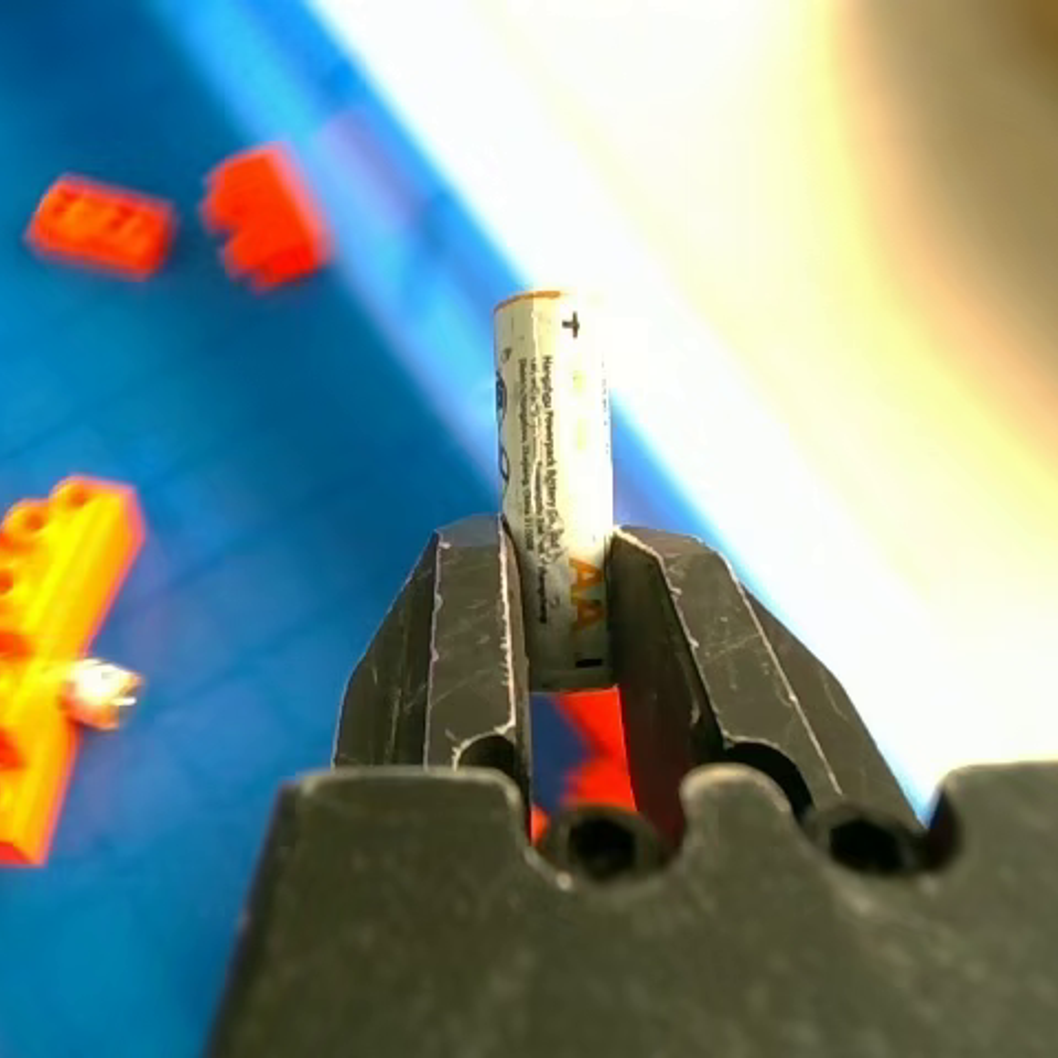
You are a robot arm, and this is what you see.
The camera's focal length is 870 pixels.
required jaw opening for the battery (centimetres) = 1.3
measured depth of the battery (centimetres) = 10.2
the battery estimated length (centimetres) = 4.8
